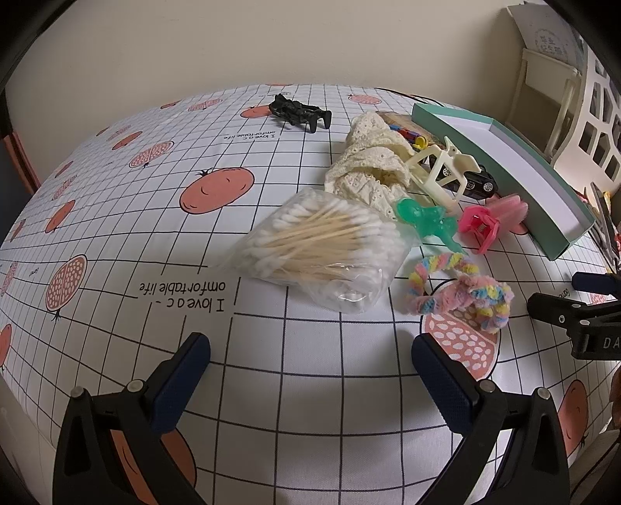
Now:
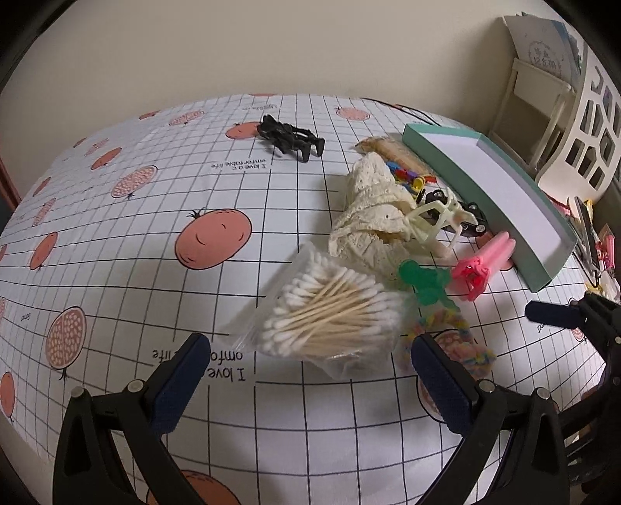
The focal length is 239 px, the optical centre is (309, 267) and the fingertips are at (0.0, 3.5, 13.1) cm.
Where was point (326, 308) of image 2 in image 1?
[314, 229]
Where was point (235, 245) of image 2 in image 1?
[236, 193]
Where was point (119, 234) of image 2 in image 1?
[131, 194]
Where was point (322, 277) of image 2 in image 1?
[313, 207]
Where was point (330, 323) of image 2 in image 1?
[316, 246]
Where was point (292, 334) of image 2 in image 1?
[274, 251]
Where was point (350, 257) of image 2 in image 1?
[345, 196]
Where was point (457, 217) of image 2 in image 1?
[458, 163]
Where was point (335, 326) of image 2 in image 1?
[321, 250]
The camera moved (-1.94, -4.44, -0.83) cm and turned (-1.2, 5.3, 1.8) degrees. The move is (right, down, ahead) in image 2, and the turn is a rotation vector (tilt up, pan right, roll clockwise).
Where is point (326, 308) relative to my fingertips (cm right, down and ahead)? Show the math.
Same point in image 1: (314, 229)
Lens distortion: small
Corrected for the turn = (314, 229) rotated by (1.2, -5.3, -1.8) degrees = (291, 224)
Shift in y = 224 - 308 = -84 px
Pixels from centre = 224 - 267 = -43 px
Depth = (focal length * move down - pixels from centre * move ahead) / shift = (239 * (-4.44) - (-43) * (-0.83)) / (-84) = (-1061.16 - 35.69) / (-84) = -1096.85 / (-84) = 13.1 cm
Right of the camera = (x - centre x) * depth / focal length = (326 - 309) * 13.1 / 239 = 0.9 cm
Down from the camera = (y - centre y) * depth / focal length = (308 - 267) * 13.1 / 239 = 2.2 cm
From the fingertips = (right, down, depth) - fingertips = (0.9, 2.2, 13.1) - (0.0, 3.5, 13.1) = (0.9, -1.3, 0.0) cm
If I closed now, would that point be between the fingertips? maybe
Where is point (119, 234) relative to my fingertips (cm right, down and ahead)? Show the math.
Same point in image 1: (131, 194)
Lens distortion: too large to triangulate
Estimated depth ≈ 18.6 cm
Right of the camera ≈ -19.5 cm
Down from the camera ≈ -3.4 cm
From the fingertips = (right, down, depth) - fingertips = (-19.5, -3.4, 18.6) - (0.0, 3.5, 13.1) = (-19.5, -6.9, 5.5) cm
If I closed now, would that point be between the fingertips? no
